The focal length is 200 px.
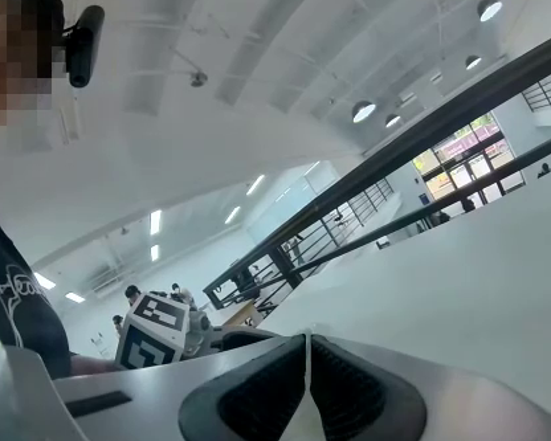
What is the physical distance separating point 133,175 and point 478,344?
11.125ft

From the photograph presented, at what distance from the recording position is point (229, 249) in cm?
644.9

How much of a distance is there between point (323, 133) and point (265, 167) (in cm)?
289.3

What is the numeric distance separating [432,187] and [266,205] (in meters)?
6.406

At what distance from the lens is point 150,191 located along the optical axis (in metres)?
2.691

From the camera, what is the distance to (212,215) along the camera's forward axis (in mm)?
6326

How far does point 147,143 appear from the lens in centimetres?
280.5

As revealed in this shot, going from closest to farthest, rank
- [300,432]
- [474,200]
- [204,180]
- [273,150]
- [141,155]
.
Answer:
[300,432], [141,155], [204,180], [273,150], [474,200]

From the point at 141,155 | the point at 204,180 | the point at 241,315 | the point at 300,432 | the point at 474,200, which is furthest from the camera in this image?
the point at 474,200

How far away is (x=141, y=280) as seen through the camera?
5.613m

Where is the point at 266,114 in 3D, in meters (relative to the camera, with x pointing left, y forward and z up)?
(0.253, 4.600, 2.514)

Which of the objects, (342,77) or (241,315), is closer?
(241,315)

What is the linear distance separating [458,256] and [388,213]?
609.2cm

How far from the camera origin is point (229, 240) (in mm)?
6491

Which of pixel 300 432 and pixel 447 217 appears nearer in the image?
pixel 300 432

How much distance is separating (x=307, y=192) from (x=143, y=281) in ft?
18.611

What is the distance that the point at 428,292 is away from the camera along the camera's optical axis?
25.2 centimetres

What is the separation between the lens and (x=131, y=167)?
2593 mm

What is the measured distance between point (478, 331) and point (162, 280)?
706.0 cm

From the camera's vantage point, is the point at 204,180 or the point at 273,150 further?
the point at 273,150

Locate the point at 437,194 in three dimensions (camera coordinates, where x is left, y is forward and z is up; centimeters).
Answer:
(-625.6, 633.9, 122.0)

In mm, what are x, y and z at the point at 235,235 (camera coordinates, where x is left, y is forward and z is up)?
(1323, 6575, -463)

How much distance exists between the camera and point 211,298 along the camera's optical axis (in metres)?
2.221
